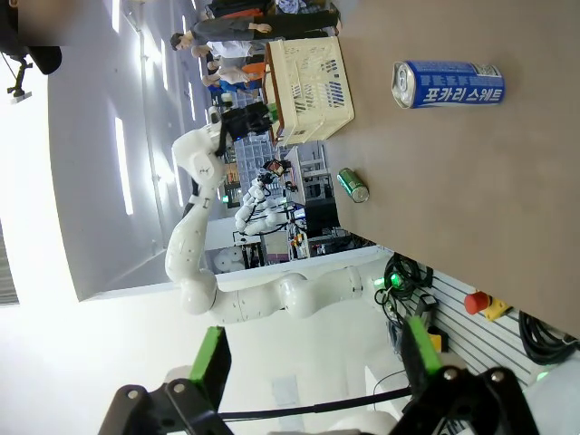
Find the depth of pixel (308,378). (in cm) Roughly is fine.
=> 124 cm
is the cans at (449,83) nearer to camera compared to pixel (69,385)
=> Yep
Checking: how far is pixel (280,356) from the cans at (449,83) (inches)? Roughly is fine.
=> 46 in
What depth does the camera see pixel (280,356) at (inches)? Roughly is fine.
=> 49 in
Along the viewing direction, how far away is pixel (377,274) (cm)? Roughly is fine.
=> 104 cm
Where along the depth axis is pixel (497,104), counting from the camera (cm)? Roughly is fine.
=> 34 cm
